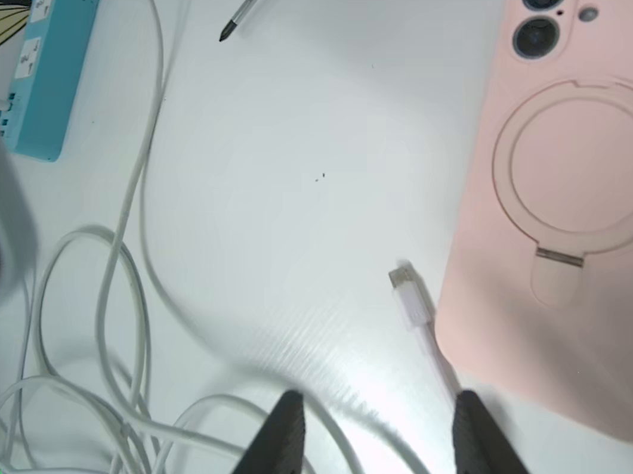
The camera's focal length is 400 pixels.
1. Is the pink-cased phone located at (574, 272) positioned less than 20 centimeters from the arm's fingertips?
yes
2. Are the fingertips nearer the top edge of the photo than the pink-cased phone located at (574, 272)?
no
